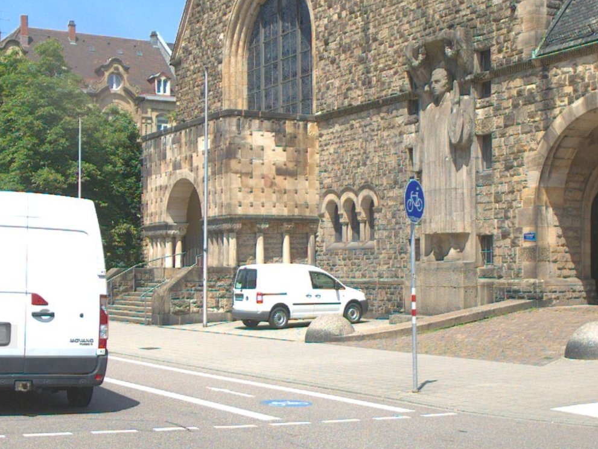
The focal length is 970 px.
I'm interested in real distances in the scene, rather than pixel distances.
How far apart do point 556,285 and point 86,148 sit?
25554mm

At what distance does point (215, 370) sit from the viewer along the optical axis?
18261 mm

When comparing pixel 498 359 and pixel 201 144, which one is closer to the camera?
pixel 498 359

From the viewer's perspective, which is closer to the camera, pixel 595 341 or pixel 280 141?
pixel 595 341

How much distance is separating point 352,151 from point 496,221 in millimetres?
7276

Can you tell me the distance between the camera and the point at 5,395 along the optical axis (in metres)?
11.3

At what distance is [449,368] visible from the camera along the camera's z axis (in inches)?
686

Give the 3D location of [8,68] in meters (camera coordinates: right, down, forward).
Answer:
(-16.30, -8.34, 54.47)

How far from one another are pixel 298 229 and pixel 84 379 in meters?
24.2

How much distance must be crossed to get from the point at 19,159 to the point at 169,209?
10113 mm

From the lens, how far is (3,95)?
51905mm

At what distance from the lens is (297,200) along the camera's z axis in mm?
34501

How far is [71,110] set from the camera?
4466cm

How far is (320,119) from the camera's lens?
1370 inches

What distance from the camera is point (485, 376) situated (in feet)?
52.6

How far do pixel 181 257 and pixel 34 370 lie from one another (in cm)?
2726

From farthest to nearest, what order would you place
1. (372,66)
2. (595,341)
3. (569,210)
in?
(372,66)
(569,210)
(595,341)

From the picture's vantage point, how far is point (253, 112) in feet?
110

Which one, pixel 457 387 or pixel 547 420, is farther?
pixel 457 387

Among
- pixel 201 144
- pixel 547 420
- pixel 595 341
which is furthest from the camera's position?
pixel 201 144

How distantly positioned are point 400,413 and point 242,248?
21646 mm

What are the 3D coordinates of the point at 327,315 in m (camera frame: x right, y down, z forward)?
(0.69, 2.13, 24.08)

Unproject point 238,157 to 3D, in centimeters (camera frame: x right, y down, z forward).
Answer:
(-209, -217, 3325)
